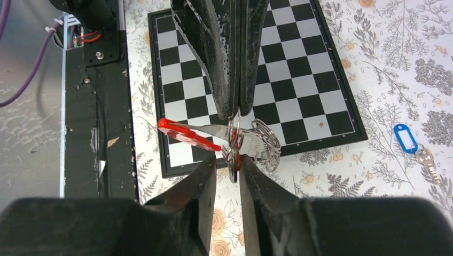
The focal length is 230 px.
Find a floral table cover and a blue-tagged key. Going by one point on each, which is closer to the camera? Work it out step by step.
Floral table cover: at (392, 34), depth ≈ 40.9 cm
Blue-tagged key: at (405, 137), depth ≈ 35.7 cm
Compare the depths: 35.7 < 40.9
Answer: blue-tagged key
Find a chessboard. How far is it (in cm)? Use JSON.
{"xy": [304, 103], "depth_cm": 36.6}
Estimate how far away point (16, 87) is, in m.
0.442
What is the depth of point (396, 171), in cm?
34.7
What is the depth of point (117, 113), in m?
0.410
